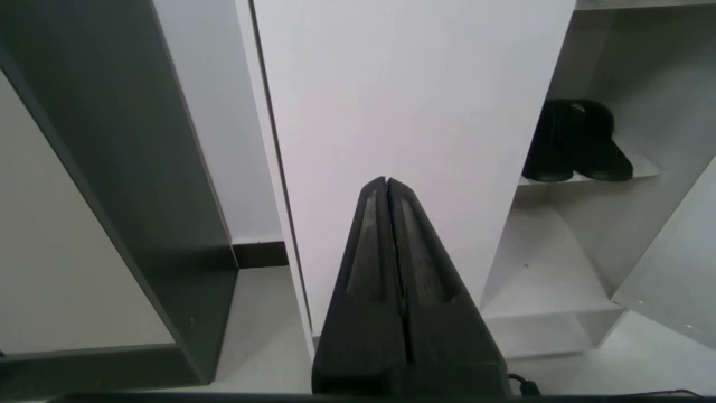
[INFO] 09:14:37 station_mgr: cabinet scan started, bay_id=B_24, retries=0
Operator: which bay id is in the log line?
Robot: B_24
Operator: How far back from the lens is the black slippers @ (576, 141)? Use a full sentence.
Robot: The camera is separated from the black slippers @ (576, 141) by 48.1cm.
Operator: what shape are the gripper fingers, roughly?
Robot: long and tapered, like a wedge
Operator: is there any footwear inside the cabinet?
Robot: Yes, there's dark footwear on a shelf.
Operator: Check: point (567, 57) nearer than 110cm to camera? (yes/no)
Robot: Yes.
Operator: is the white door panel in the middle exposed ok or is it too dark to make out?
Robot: It's bright and easy to make out.
